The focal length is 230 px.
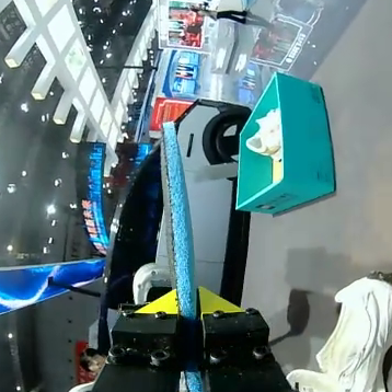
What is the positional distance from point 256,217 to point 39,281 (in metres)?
6.72

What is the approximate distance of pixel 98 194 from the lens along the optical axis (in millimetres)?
6130

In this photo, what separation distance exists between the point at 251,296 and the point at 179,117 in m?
2.68

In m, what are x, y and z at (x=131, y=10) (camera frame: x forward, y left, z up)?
(5.927, 2.151, 6.492)

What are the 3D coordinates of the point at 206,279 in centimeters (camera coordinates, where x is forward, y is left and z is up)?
(261.6, -12.6, -98.6)

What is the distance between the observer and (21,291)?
4.59 metres

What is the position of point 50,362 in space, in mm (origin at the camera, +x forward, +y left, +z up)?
(4678, 4424, -5043)

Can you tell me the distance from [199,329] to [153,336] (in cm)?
2.4

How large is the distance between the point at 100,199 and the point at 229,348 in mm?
6585

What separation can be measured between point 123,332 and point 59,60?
7.36m

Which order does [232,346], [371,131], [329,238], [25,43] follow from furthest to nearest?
[25,43]
[329,238]
[371,131]
[232,346]

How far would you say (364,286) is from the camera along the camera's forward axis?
0.747 ft

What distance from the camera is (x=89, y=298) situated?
570.2 cm

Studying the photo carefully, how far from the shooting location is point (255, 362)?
6.5 cm

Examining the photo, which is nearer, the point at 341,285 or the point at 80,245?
the point at 341,285

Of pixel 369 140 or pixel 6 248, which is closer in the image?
pixel 369 140

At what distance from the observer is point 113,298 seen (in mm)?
2576

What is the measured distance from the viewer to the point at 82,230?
20.498 feet

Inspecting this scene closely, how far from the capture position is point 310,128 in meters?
0.48

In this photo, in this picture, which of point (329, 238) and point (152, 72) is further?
point (152, 72)

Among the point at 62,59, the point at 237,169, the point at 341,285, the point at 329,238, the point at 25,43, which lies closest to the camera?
the point at 341,285

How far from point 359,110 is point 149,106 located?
710.7 cm

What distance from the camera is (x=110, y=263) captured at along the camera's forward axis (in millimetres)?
2659
